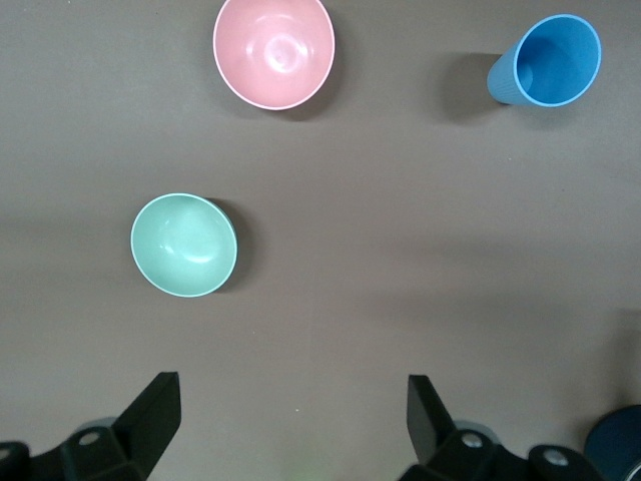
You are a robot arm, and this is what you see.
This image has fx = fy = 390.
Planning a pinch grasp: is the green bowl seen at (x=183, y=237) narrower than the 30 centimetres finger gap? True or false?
True

